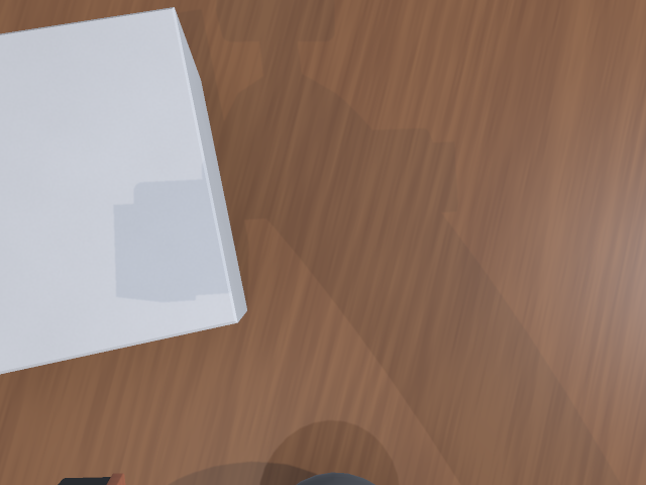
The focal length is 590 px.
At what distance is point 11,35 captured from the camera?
0.562 feet

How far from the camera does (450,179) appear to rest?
24.9 centimetres

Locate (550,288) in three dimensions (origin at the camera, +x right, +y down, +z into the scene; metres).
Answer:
(0.098, 0.020, 0.250)

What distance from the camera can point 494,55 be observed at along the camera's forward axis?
0.25 m

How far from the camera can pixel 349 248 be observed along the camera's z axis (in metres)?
0.24

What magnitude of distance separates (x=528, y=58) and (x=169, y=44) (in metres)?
0.16

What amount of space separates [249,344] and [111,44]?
122 millimetres

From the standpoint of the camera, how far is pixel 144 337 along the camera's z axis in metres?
0.17

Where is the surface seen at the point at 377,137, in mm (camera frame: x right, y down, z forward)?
(23, -44, 247)

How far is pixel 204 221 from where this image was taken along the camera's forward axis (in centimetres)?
17.3

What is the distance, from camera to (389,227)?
24.6 cm

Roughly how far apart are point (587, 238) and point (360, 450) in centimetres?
13.2

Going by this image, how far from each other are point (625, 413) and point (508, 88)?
0.15 m

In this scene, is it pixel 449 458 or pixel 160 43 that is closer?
pixel 160 43

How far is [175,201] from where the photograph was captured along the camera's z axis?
172 mm
